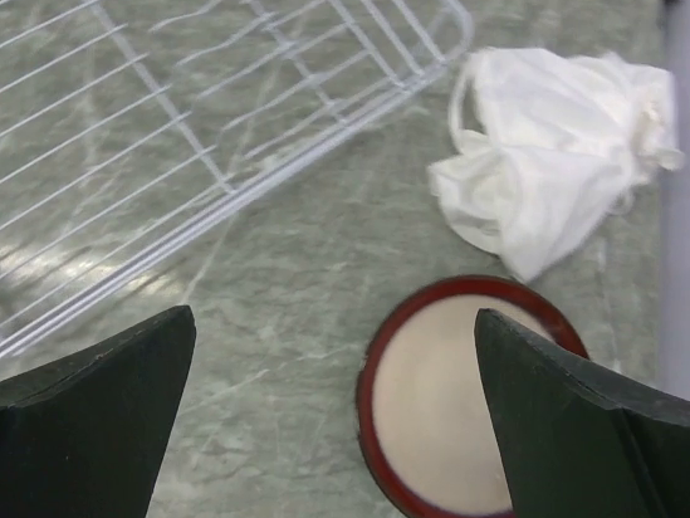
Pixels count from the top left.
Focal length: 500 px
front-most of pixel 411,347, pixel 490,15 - pixel 411,347
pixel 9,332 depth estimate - 0.363 m
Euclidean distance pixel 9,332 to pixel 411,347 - 0.304 m
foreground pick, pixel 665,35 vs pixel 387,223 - pixel 387,223
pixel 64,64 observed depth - 0.402 m
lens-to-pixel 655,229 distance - 0.462 m
